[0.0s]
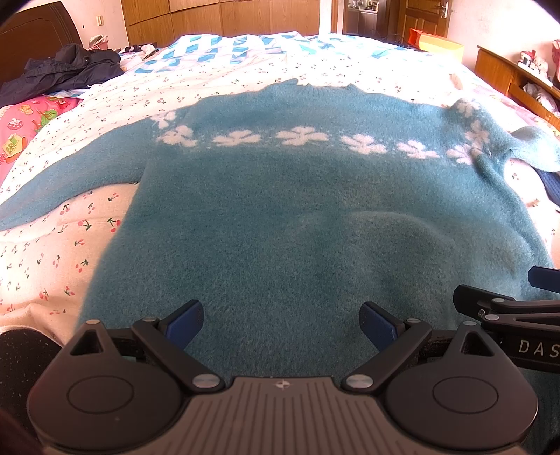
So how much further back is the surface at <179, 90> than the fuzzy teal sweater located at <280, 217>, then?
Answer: 19.1 cm
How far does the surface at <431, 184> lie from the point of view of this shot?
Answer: 23.2 cm
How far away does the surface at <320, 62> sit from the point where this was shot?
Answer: 45.3 cm
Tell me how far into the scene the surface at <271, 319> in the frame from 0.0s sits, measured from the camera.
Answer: 15.0 cm
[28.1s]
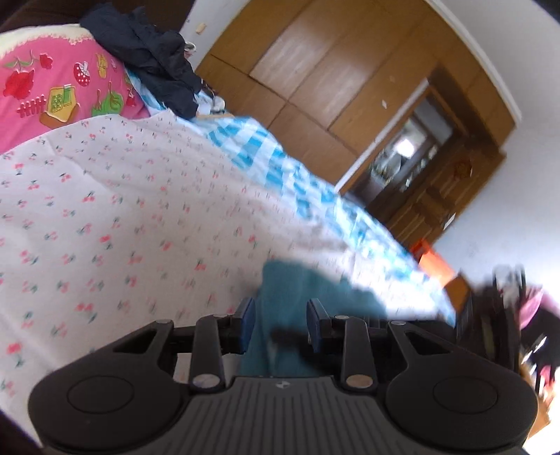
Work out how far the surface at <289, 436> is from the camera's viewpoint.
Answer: 4.2 cm
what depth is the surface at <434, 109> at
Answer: 262.0 cm
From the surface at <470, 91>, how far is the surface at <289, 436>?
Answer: 302.0 cm
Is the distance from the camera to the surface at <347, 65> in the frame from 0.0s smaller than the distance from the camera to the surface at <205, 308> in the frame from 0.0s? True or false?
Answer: false
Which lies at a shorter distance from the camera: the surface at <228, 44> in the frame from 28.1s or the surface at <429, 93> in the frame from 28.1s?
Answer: the surface at <228, 44> in the frame from 28.1s
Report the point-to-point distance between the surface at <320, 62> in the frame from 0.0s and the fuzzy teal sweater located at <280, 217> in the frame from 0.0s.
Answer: 44.8 cm
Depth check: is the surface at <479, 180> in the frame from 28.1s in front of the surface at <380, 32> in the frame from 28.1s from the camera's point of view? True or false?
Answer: false
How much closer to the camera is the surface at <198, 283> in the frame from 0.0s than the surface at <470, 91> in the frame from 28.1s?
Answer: 162.4 cm
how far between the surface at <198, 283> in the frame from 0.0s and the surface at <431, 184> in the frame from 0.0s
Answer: 23.4 cm
